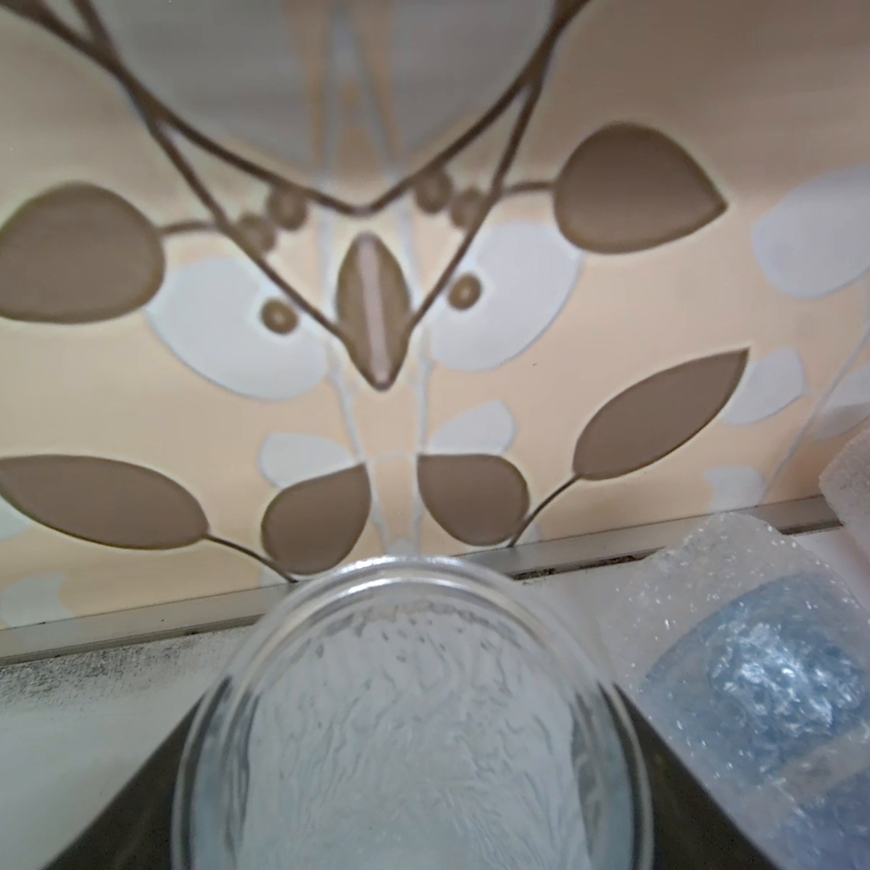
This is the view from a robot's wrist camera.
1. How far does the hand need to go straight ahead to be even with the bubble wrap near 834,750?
0.039 metres.
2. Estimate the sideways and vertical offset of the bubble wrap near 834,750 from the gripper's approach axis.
Right 0.142 metres and down 0.076 metres.
